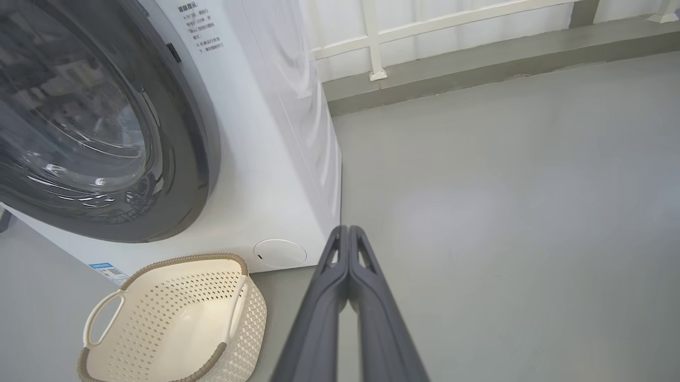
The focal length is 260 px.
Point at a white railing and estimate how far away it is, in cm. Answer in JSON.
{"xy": [376, 36], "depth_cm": 91.4}
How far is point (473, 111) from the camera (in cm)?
84.4
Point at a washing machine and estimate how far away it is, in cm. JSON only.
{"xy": [171, 158], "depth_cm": 31.3}
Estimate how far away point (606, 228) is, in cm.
45.3
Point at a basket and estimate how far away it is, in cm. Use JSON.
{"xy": [183, 335], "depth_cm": 53.6}
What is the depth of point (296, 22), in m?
0.479
